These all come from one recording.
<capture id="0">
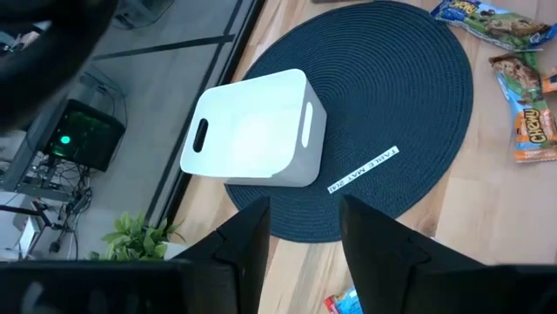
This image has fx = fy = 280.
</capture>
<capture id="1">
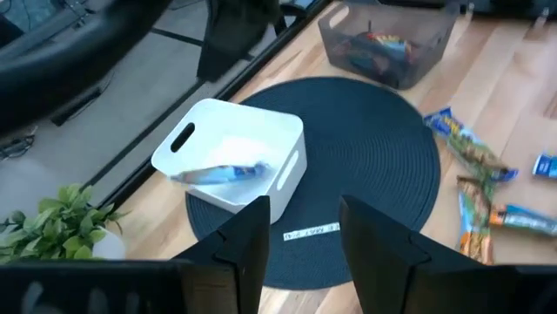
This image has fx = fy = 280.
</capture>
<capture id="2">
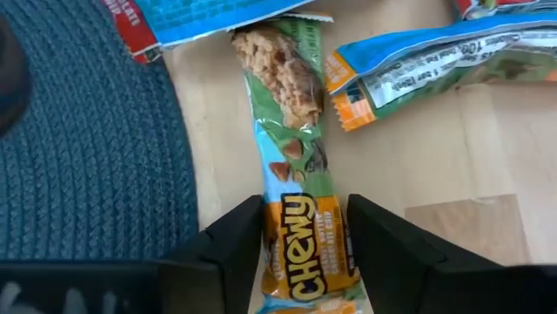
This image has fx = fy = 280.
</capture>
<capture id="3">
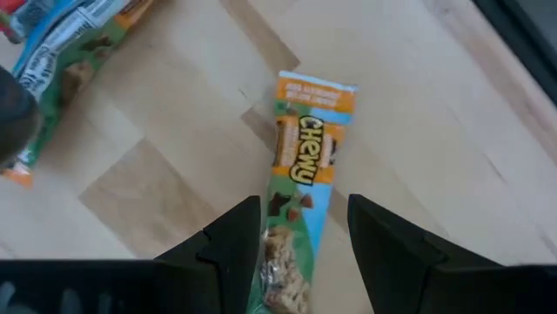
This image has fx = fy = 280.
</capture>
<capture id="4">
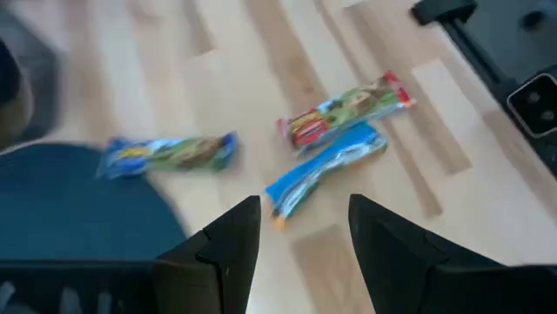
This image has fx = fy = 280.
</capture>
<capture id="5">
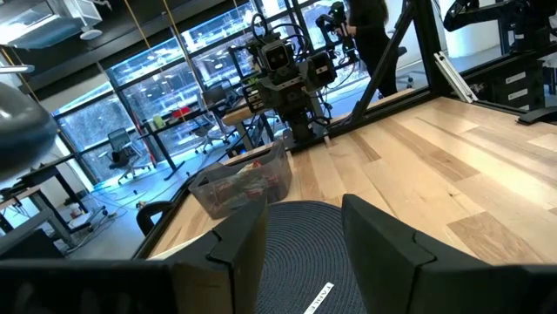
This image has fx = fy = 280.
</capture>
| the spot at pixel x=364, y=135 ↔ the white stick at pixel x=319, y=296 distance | 46.4 centimetres |
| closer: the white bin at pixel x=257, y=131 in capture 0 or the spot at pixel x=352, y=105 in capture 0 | The spot at pixel x=352, y=105 in capture 0 |
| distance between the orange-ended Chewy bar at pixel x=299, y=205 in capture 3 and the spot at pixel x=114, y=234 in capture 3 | 9.8 centimetres |
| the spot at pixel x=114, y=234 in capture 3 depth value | 14.7 centimetres |
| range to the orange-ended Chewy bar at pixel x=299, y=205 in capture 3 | 13.8 centimetres |
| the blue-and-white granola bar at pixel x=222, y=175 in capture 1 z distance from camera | 39.2 centimetres |
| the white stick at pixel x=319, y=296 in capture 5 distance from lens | 30.6 centimetres |
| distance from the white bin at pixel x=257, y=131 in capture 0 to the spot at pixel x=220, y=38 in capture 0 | 204.7 centimetres |
